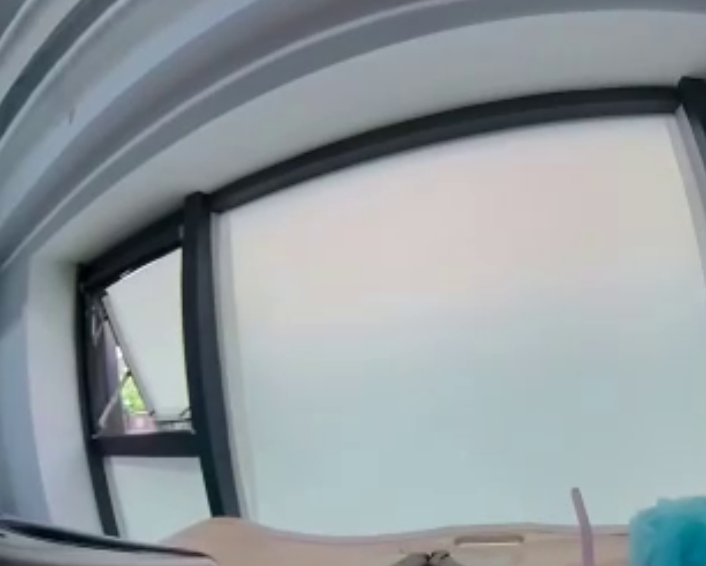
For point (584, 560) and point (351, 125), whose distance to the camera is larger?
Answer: Between point (351, 125) and point (584, 560), the one that lies farther from the camera is point (351, 125).
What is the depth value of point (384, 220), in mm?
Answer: As far as I can tell, point (384, 220) is 1059 mm from the camera.
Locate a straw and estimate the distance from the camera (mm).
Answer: (587, 553), 302 mm
